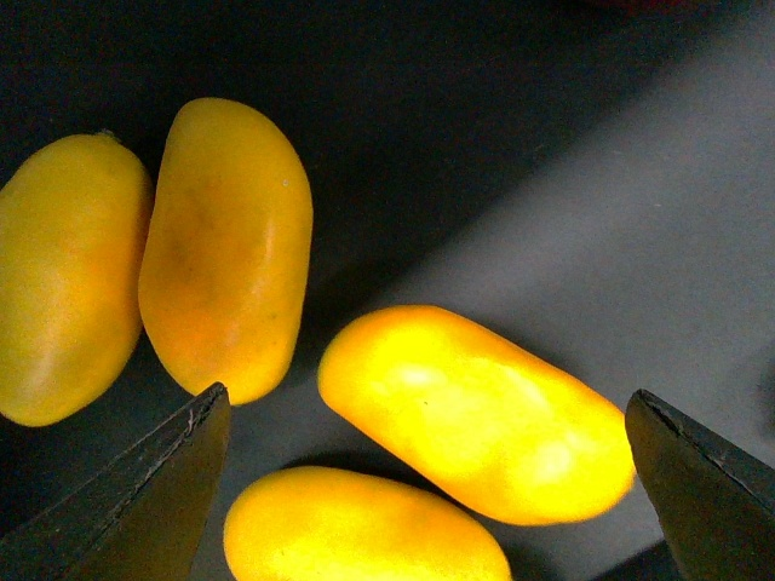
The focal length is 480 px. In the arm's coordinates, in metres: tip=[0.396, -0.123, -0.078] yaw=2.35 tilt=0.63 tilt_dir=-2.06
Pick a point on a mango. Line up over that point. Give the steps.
Mango: pixel (230, 236)
Spot straight below the gripper: (450, 378)
Offset right in the image: about -0.075 m
Offset up in the image: about 0.047 m
Image right, in the arm's axes = (cos(yaw), sin(yaw)) = (cos(2.35), sin(2.35)) = (-0.703, 0.711)
Image up, in the arm's axes = (-sin(yaw), cos(yaw)) = (-0.711, -0.703)
Move = offset right * image right + offset up * image up = -0.075 * (-0.703, 0.711) + 0.047 * (-0.711, -0.703) = (0.019, -0.086) m
Target = tip + move = (0.396, -0.123) + (0.019, -0.086) = (0.415, -0.209) m
Distance to move = sqrt(0.019^2 + (-0.086)^2) = 0.088 m
Lined up to begin with (within 0.02 m)? 0.088 >= 0.02, so no
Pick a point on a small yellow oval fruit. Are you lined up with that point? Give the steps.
Small yellow oval fruit: pixel (308, 523)
Spot straight below the gripper: (450, 378)
Offset right in the image: about -0.051 m
Offset up in the image: about -0.054 m
Image right, in the arm's axes = (cos(yaw), sin(yaw)) = (cos(2.35), sin(2.35)) = (-0.703, 0.711)
Image up, in the arm's axes = (-sin(yaw), cos(yaw)) = (-0.711, -0.703)
Move = offset right * image right + offset up * image up = -0.051 * (-0.703, 0.711) + (-0.054) * (-0.711, -0.703) = (0.074, 0.002) m
Target = tip + move = (0.396, -0.123) + (0.074, 0.002) = (0.470, -0.121) m
Distance to move = sqrt(0.074^2 + 0.002^2) = 0.074 m
Lined up (within 0.02 m)? 0.074 >= 0.02, so no
